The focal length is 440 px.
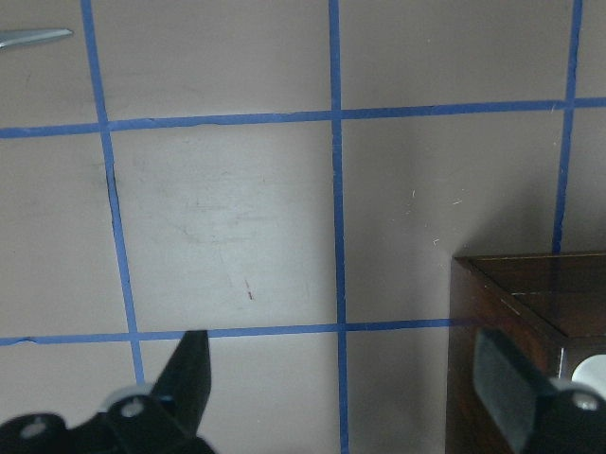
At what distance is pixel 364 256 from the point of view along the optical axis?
47.5cm

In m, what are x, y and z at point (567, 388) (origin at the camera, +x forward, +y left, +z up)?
(0.103, -0.062, -0.038)

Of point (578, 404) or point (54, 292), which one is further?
point (54, 292)

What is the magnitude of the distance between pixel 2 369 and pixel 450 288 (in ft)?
1.678

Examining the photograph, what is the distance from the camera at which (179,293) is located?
0.480m

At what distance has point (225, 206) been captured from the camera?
1.529 ft

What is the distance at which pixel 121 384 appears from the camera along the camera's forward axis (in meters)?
0.496

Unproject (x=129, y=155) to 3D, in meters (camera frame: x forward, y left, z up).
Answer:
(0.457, 0.186, 0.074)

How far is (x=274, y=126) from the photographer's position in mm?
453

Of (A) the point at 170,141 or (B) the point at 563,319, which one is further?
(A) the point at 170,141

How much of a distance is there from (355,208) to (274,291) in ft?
0.417

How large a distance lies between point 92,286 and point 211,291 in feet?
0.429

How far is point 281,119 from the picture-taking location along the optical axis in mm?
449

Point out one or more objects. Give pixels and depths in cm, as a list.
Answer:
- drawer (531, 321): 34.6 cm

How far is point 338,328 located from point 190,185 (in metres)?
0.224

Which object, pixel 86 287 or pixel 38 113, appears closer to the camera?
pixel 38 113

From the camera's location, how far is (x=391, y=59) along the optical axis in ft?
1.456

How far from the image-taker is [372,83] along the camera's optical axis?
44.7cm
